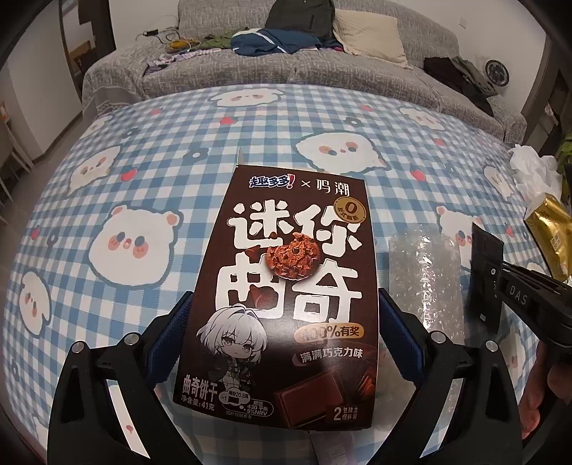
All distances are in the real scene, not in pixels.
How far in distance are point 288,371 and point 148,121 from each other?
1.240 ft

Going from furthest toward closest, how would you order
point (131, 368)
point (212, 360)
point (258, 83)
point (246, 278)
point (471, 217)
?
1. point (258, 83)
2. point (471, 217)
3. point (246, 278)
4. point (212, 360)
5. point (131, 368)

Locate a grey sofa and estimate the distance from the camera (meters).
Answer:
(286, 72), 0.635 meters

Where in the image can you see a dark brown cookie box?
[297, 286]

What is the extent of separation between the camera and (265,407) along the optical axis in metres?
0.070

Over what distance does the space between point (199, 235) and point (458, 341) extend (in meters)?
0.207

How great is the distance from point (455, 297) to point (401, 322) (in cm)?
7.3

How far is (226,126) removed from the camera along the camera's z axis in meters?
0.252

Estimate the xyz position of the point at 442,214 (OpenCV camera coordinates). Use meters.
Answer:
(0.173, -0.022, 0.193)

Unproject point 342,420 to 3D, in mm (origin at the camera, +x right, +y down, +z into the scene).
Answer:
(25, 79, 66)

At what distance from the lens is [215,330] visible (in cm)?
8.9

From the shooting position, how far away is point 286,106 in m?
0.286

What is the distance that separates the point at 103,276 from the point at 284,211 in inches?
6.49

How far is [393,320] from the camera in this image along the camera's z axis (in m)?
0.084

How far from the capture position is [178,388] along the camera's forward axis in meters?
0.071

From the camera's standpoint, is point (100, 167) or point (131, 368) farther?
point (100, 167)

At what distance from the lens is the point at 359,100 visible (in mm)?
322

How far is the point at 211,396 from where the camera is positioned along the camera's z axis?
71 mm

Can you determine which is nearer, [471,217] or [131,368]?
[131,368]
